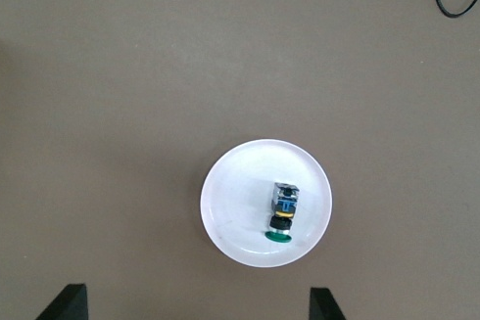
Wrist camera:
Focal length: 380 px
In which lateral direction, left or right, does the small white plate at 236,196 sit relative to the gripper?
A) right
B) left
A
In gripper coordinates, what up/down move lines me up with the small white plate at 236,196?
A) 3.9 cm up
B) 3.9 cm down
B
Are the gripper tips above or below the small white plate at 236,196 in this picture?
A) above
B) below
B
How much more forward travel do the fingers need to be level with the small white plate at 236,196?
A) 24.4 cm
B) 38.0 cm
B
